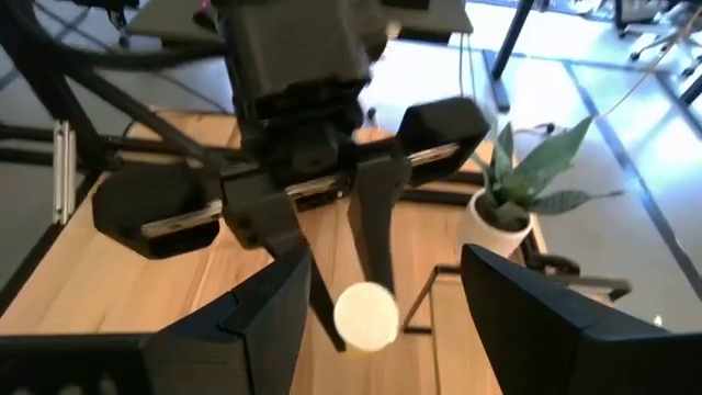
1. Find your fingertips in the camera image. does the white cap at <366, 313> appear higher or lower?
Lower.
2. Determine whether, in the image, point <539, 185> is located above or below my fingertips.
Above.
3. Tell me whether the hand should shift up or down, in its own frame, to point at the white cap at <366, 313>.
Down.
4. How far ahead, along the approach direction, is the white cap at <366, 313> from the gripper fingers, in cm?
About 2.0 cm.
